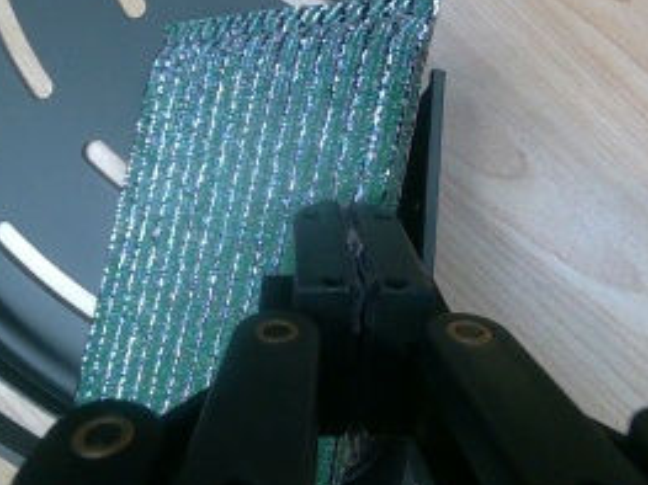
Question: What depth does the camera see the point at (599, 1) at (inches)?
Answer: 6.8 inches.

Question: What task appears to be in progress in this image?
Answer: Gripping or handling a piece of material.

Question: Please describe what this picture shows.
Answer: A black robotic gripper is positioned over a shiny green and silver striped piece of material, which lies partly across a dark slotted object on a light wood-grain surface.

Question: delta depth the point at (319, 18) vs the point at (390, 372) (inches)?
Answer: 2.1 inches.

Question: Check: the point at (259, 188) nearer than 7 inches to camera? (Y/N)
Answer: Y.

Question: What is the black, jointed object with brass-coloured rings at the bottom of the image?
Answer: A gripper.

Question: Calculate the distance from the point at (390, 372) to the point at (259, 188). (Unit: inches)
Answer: 2.9 inches.

